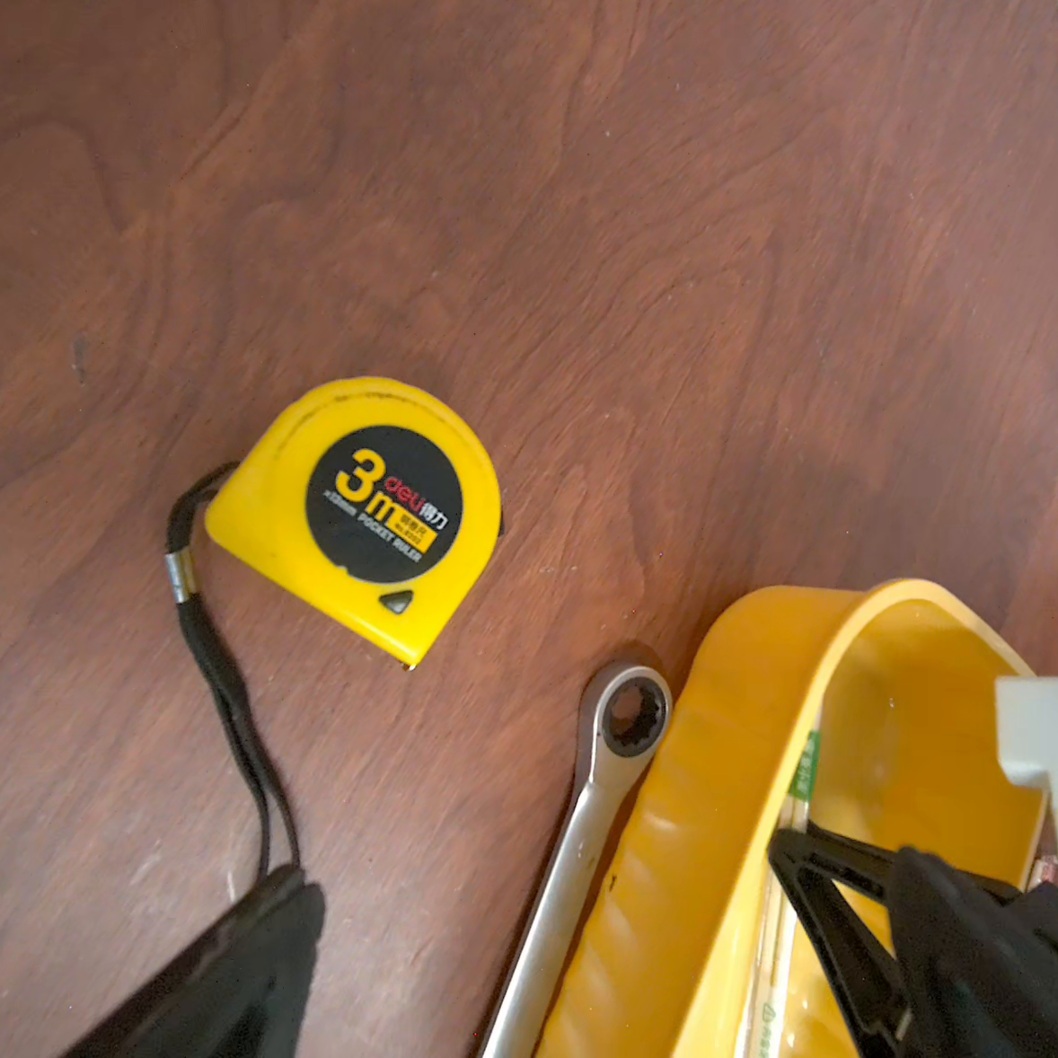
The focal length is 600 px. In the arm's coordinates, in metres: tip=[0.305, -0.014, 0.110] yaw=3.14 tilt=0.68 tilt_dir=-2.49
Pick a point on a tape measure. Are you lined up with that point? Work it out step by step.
Tape measure: at (360, 521)
Where the gripper would land, going straight down: (439, 688)
Offset right in the image ≈ -0.024 m
Offset up in the image ≈ 0.049 m
Image right, in the arm's axes = (cos(yaw), sin(yaw)) = (cos(3.14), sin(3.14)) = (-1.000, 0.002)
Image up, in the arm's axes = (-sin(yaw), cos(yaw)) = (-0.002, -1.000)
Move = offset right × image right + offset up × image up = -0.024 × (-1.000, 0.002) + 0.049 × (-0.002, -1.000) = (0.024, -0.049) m
New position = tip + move = (0.305, -0.014) + (0.024, -0.049) = (0.329, -0.063) m
Distance to move = √(0.024² + (-0.049)²) = 0.055 m
Lined up (within 0.02 m)? 0.055 ≥ 0.02, so no
